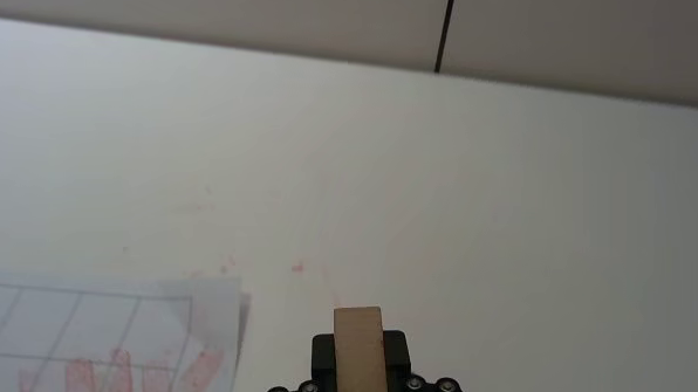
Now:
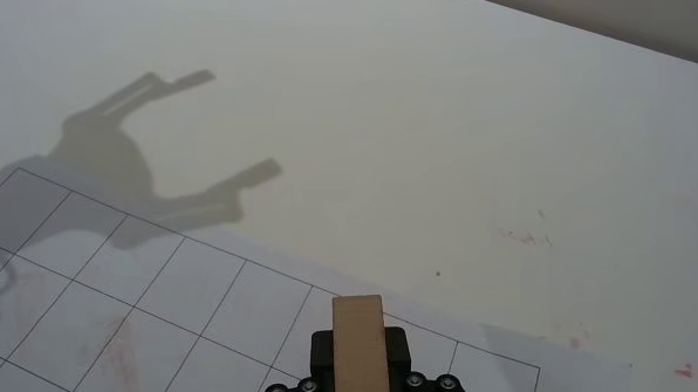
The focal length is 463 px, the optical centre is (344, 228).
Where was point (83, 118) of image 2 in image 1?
out of view
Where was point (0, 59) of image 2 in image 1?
out of view
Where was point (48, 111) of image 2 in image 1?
out of view
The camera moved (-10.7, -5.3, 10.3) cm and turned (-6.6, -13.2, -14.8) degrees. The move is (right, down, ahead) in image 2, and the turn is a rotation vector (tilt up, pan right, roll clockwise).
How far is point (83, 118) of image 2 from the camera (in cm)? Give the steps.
In image 1: out of view, so can't triangulate
Depth by eye ≈ 23.8 cm
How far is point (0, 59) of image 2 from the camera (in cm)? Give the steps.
In image 1: out of view, so can't triangulate
Depth by eye ≈ 26.0 cm
